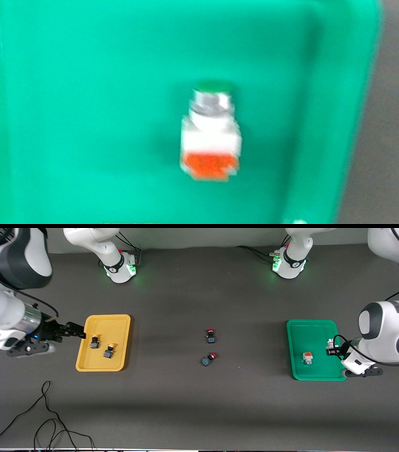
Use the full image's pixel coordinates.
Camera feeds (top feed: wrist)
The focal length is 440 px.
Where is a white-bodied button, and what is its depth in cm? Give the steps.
Location: (210, 137)
Edges: (209, 179), (214, 83)
Size in the image = sqrt((214 - 209)**2 + (179 - 83)**2) = 96 px
Real size ~ 6.5 cm
Depth = focal length * real size / size in the image = 440 * 6.5 / 96 = 29.8 cm
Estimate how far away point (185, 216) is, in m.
0.34
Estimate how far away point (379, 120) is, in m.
0.31
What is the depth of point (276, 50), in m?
0.29
